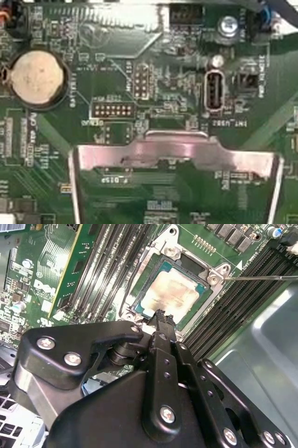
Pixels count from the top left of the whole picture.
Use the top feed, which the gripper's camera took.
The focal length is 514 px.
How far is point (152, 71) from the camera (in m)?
0.19
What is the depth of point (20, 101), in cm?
19.2
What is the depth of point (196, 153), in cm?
19.1
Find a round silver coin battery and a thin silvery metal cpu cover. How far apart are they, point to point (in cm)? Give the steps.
Round silver coin battery: pixel (35, 78), depth ~ 18.9 cm
Thin silvery metal cpu cover: pixel (176, 156), depth ~ 19.0 cm
Offset in the image plane ~ 5.9 cm
Depth offset = 19.0 - 18.9 = 0.1 cm
Total distance = sqrt(offset in the image plane**2 + depth offset**2) = sqrt(5.9**2 + 0.1**2) = 5.9 cm
